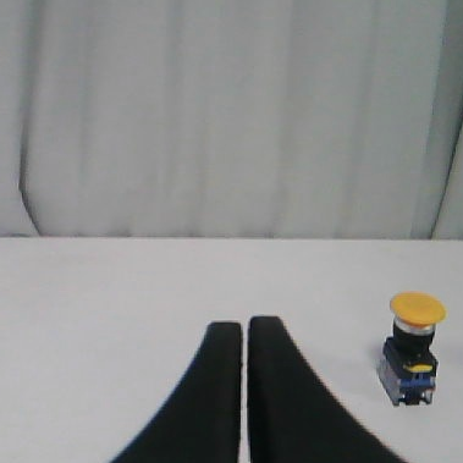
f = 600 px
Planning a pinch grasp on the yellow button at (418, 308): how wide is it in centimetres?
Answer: 3.8 cm.
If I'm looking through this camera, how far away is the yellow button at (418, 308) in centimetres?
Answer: 43.3 cm.
